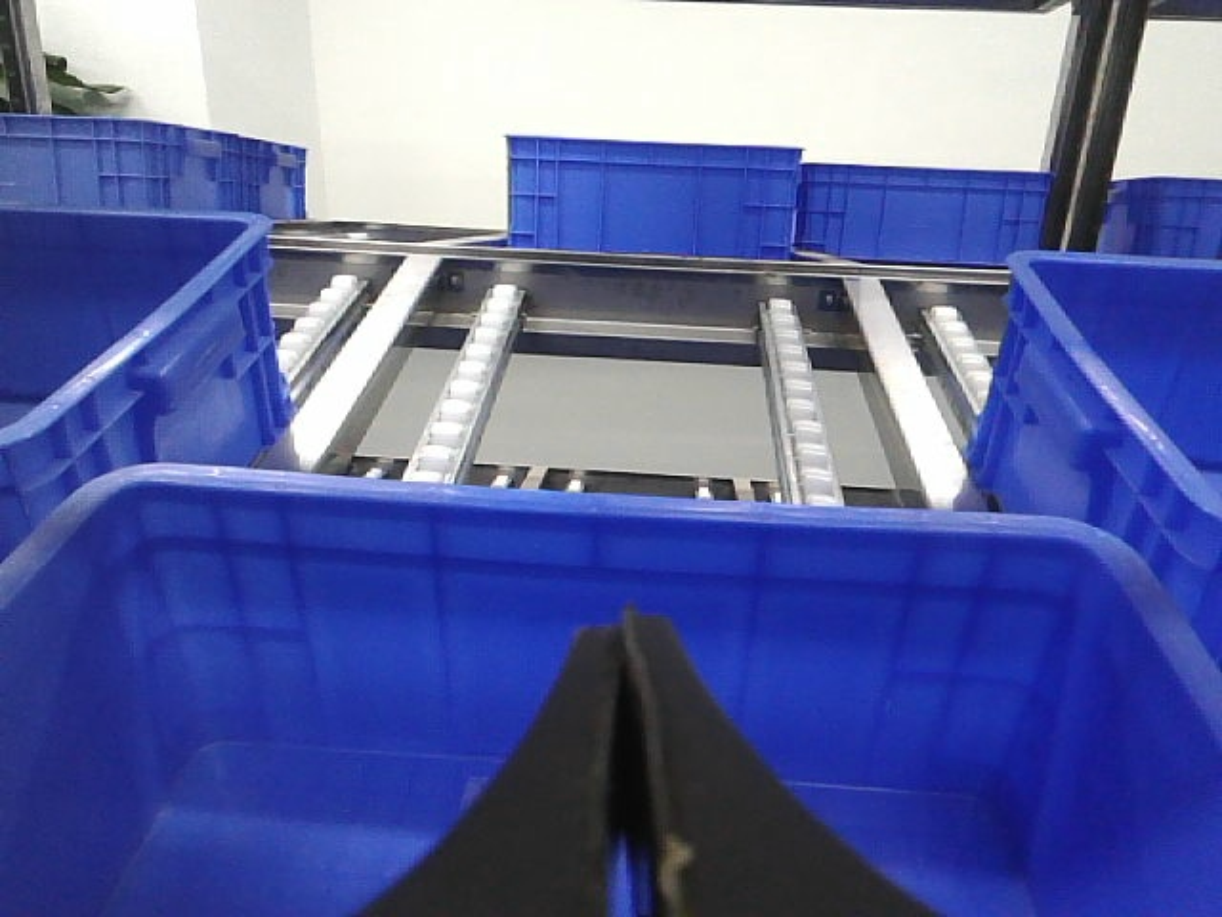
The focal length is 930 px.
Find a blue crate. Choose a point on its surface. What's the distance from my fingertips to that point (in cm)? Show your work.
Where the fingertips would meet: at (623, 693), depth ≈ 11.7 cm
Blue crate: at (583, 195), depth ≈ 132.2 cm
Forward = object depth - fingertip depth = 132.2 - 11.7 = 120.5 cm
Right of the fingertips ≈ -4.9 cm
Down from the fingertips ≈ -37.6 cm
Total distance = sqrt(forward^2 + right^2 + down^2) = sqrt(120.5^2 + (-4.9)^2 + (-37.6)^2) = 126.3 cm
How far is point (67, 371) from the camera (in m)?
0.73
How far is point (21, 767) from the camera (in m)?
0.34
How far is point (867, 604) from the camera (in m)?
0.40
